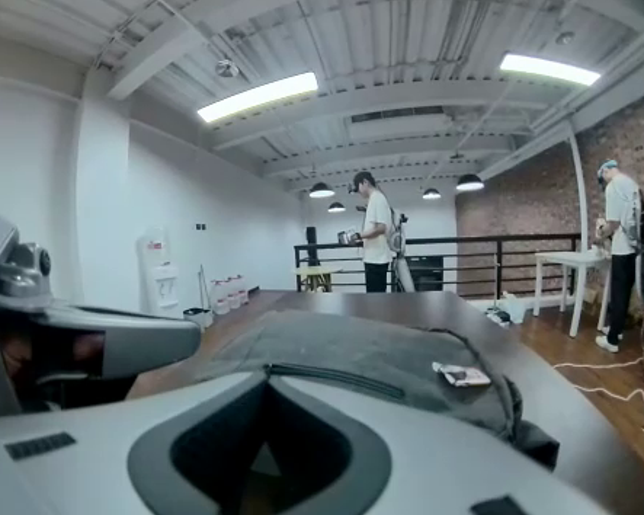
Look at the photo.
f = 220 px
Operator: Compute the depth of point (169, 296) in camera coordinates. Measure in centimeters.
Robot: 195.2 cm
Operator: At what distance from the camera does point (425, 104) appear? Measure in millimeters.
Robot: 2528 mm
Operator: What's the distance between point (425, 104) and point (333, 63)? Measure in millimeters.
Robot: 1298 mm
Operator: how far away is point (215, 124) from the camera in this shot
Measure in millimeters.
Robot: 2820 mm
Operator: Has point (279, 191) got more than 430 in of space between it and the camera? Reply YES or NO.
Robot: NO
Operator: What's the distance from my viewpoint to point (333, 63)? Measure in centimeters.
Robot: 205.3 cm
